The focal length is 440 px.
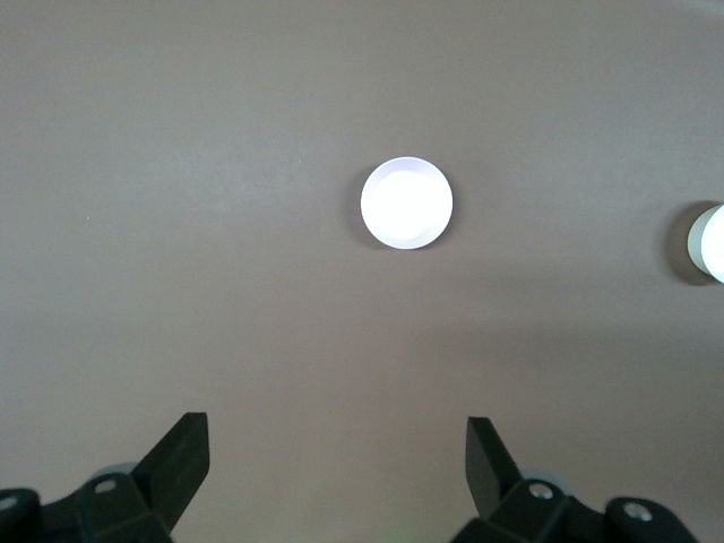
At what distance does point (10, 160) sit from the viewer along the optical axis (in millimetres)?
637

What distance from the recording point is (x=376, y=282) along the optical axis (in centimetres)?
63.7

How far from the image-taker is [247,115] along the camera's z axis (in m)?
0.61

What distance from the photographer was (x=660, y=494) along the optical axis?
65.1 cm

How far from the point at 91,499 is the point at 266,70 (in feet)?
2.01

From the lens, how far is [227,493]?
68.7cm

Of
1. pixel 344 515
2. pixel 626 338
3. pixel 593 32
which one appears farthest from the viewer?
pixel 344 515

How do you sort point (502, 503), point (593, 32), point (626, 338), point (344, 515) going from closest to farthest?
point (502, 503), point (593, 32), point (626, 338), point (344, 515)

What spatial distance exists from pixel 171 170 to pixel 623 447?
780mm

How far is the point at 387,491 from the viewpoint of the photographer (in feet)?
2.21

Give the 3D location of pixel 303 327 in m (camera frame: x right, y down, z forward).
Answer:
(-0.091, 0.076, 0.649)

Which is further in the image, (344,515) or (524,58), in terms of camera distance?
(344,515)

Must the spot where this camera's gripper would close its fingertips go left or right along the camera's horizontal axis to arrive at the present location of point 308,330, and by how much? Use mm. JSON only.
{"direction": "left", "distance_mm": 74}

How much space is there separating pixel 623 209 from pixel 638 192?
0.03 m

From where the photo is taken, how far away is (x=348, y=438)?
26.25 inches

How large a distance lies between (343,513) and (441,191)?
0.51 m

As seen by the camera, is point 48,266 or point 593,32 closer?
point 593,32

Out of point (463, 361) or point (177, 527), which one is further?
point (177, 527)

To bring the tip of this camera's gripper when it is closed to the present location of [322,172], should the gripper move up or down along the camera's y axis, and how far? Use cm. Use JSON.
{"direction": "up", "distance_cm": 20.9}

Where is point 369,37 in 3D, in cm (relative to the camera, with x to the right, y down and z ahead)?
(0.5, -32.6, 59.6)

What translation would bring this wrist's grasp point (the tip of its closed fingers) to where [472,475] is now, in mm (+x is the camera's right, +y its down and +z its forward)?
(45, 3, -22)

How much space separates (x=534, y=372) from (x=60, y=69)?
0.81m

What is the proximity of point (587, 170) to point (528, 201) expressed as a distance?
9.0 cm

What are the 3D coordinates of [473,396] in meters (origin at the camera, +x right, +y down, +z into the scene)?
(0.160, 0.178, 0.650)

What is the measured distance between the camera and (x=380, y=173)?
1.932 ft

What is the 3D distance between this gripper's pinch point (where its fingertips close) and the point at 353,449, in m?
0.54

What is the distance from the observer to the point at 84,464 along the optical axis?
0.69m
